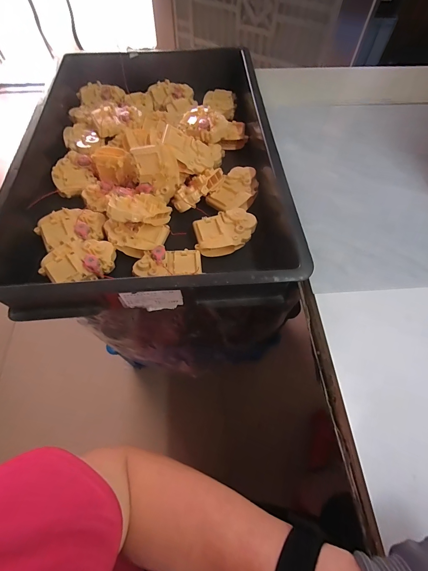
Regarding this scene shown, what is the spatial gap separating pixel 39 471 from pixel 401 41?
9.599 feet

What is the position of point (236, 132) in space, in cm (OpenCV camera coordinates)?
(4.5, -30.0, 56.0)

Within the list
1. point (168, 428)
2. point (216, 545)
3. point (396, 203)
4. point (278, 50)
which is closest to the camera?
point (216, 545)

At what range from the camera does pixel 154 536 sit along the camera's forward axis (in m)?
0.223

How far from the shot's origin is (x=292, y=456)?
0.712m

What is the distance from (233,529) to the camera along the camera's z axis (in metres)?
0.208

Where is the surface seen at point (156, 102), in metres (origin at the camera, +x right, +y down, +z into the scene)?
(-0.125, -0.399, 0.625)

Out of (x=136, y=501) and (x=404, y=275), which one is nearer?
(x=136, y=501)

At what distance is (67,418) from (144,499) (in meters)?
0.880

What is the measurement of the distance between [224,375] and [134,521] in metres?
0.755

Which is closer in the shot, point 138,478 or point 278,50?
point 138,478

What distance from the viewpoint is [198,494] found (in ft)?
0.760

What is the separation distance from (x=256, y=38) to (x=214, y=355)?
5.500ft

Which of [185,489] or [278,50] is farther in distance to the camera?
[278,50]

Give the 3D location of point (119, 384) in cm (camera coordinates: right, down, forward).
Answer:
(-33.0, 34.7, 100.1)

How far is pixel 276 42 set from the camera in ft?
4.802

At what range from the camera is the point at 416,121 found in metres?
0.506

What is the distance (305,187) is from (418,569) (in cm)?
42.5

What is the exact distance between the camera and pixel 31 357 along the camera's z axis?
1.046 m

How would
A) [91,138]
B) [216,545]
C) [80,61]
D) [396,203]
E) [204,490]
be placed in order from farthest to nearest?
[80,61] → [91,138] → [396,203] → [204,490] → [216,545]

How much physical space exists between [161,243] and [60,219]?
0.530ft

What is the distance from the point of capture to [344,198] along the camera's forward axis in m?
0.445

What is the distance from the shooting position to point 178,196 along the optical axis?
0.471 metres
